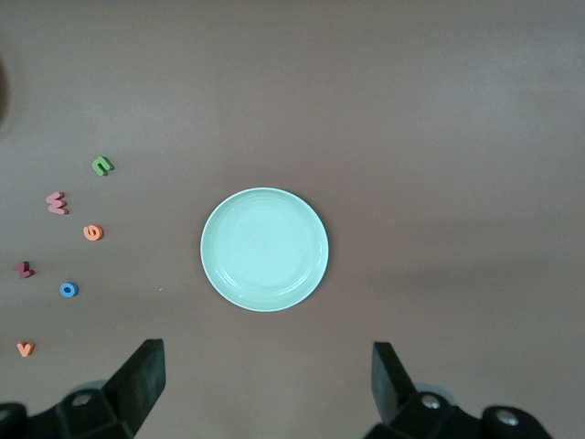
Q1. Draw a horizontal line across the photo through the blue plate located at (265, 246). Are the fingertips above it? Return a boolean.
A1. False

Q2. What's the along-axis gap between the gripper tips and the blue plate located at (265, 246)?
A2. 40.1 cm

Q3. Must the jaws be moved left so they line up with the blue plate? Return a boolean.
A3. True

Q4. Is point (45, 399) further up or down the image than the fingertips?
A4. Down

